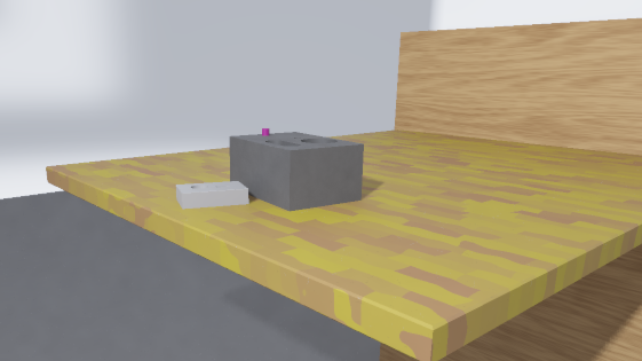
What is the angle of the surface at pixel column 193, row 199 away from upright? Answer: 0°.
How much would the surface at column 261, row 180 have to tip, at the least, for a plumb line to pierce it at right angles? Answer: 90°.
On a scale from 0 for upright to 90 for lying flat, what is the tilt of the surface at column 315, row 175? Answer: 0°.
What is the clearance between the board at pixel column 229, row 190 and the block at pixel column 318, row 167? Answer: 13 millimeters.
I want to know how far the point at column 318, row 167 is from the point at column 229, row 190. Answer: 113 millimeters.
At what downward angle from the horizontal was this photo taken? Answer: 11°.
